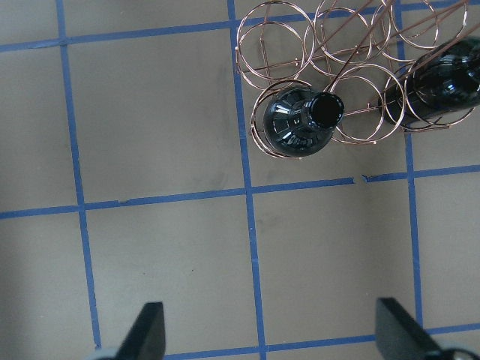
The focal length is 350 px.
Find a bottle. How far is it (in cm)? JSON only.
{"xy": [302, 116], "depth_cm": 26.8}
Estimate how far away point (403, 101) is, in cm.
39.0
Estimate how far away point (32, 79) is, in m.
0.496
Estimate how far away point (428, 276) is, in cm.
51.7
